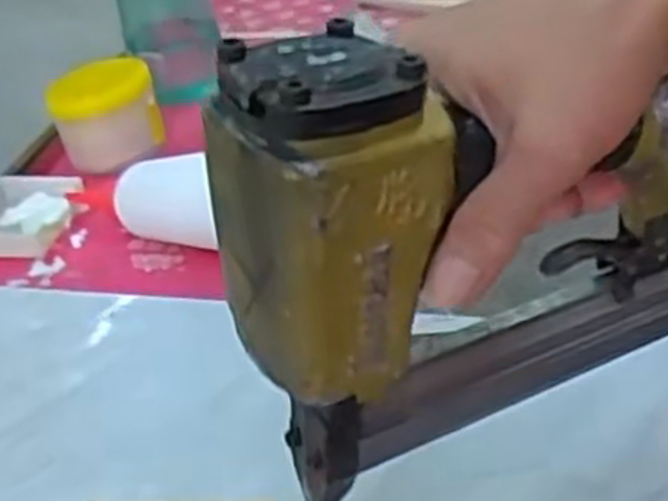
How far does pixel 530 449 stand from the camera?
0.472 meters

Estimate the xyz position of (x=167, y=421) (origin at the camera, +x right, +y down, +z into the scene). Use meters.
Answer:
(-0.083, 0.086, 0.521)

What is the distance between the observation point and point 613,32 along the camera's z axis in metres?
0.301

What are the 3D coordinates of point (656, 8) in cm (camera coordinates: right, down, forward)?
(9.4, -7.1, 29.9)

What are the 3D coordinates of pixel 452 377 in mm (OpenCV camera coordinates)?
(43, 46, 372)

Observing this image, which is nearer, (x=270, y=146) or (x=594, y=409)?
(x=270, y=146)

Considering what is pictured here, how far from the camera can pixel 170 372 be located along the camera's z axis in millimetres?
549

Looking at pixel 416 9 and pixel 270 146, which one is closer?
pixel 270 146

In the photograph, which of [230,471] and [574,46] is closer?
[574,46]

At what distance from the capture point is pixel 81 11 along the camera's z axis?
1.049 meters

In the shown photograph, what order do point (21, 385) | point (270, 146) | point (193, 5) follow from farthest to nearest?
point (193, 5), point (21, 385), point (270, 146)

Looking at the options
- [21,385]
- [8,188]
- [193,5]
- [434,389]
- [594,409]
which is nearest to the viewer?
[434,389]

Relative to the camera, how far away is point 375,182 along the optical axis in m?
0.281

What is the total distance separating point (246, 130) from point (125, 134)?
51.3 cm

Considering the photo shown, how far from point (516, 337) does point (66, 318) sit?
31.0 cm

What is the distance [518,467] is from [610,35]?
0.230 metres

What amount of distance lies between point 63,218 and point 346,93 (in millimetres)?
494

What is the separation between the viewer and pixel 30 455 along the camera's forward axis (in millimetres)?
520

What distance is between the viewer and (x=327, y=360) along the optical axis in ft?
1.008

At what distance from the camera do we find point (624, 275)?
405 mm

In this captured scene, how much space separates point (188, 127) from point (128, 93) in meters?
0.062

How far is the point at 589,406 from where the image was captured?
1.584ft

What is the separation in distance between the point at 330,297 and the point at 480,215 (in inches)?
2.15
